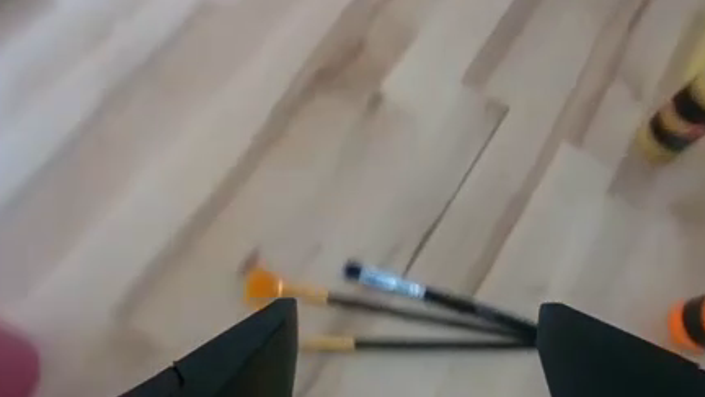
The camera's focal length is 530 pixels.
In the comparison between the spot at pixel (x=110, y=229) and the spot at pixel (x=578, y=107), the closer to the camera is the spot at pixel (x=110, y=229).
In camera coordinates, the spot at pixel (x=118, y=288) has a depth of 31.0 centimeters.
Measured from the camera, the spot at pixel (x=87, y=327) is 29.9 centimeters away.
The distance from the camera to the spot at pixel (x=421, y=381) is 30.1 centimeters.
The distance between the lens and the spot at pixel (x=446, y=335) is 31.3 centimeters.
